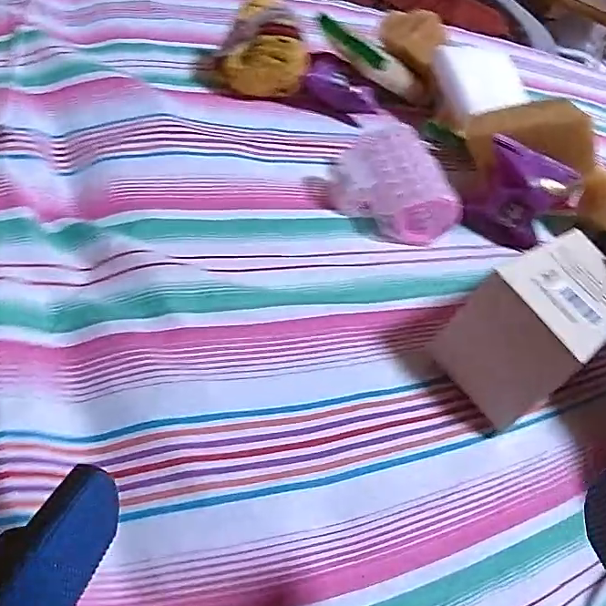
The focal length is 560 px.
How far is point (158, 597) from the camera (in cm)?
14.9
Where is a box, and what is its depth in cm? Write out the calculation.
Position in the image: (539, 318)
Edge pixels: (490, 276), (576, 372)
Apparent size = sqrt((576 - 490)**2 + (372 - 276)**2) = 129 px
Physical size ~ 5.1 cm
Distance = focal length * physical size / apparent size = 560 * 5.1 / 129 = 22.1 cm
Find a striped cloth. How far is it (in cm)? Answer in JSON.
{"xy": [342, 581], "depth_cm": 17.0}
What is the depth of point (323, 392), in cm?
21.6
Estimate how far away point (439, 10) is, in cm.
71.7
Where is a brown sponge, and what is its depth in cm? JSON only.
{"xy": [554, 128], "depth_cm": 31.5}
